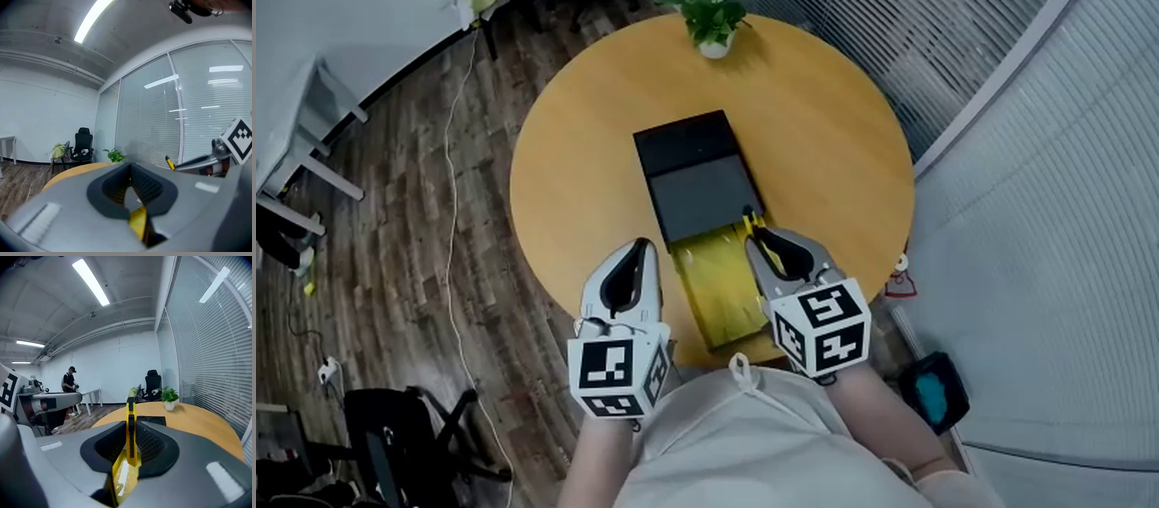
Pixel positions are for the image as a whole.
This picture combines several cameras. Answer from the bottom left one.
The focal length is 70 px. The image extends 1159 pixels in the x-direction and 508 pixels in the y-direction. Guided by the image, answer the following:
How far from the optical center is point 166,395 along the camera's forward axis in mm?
626

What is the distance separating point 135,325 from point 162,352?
1.264m

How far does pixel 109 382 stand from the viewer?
282.5 centimetres

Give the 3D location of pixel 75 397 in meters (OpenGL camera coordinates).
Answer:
(-0.123, -0.037, -0.161)

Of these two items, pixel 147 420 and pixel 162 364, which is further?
pixel 162 364

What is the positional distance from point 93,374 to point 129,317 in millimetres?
2564

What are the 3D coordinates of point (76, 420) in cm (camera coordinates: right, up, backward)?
(-147.1, -112.1, -187.3)

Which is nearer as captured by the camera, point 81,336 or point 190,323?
point 190,323

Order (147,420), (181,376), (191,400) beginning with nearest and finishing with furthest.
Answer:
(147,420)
(191,400)
(181,376)

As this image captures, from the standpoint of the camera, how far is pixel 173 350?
1.139 metres

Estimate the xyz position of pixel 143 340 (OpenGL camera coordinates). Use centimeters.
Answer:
(61.4, 145.1, -237.8)

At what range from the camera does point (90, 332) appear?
7.097 ft

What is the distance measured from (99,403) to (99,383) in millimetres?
838

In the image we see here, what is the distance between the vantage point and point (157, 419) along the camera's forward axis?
39.3 centimetres

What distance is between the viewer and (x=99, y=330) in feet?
7.131

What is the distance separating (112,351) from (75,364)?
6.163ft

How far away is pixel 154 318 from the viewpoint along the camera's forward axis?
1736mm

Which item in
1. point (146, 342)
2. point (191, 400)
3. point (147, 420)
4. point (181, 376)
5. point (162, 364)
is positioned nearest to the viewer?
point (147, 420)

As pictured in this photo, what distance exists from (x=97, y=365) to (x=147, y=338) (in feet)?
6.941

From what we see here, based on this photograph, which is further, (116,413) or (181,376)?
(181,376)

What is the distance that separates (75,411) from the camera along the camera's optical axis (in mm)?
2448

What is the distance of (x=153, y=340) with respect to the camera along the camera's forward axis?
7.512 feet

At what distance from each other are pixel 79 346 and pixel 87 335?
107.0 cm
